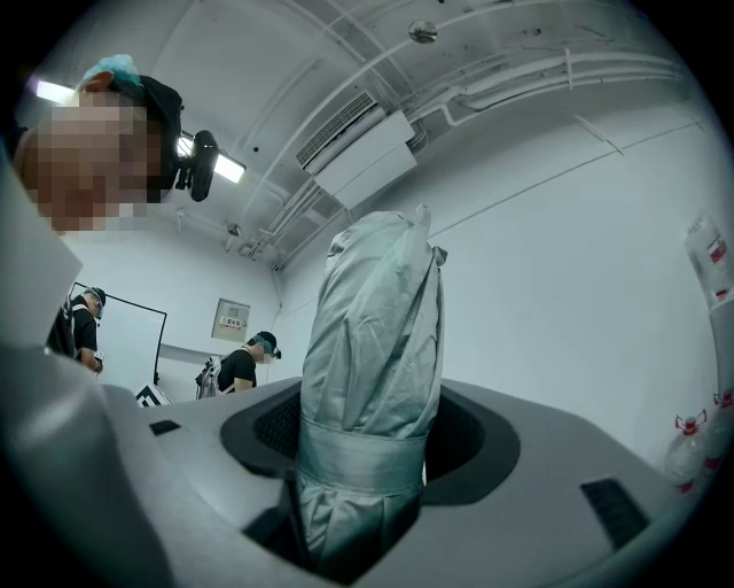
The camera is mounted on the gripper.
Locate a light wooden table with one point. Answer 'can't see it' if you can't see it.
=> can't see it
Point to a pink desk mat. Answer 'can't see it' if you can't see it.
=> can't see it
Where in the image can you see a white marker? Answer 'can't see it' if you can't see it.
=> can't see it
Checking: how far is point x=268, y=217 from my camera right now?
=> 7.5 feet
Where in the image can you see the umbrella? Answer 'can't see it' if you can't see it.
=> x=374, y=345
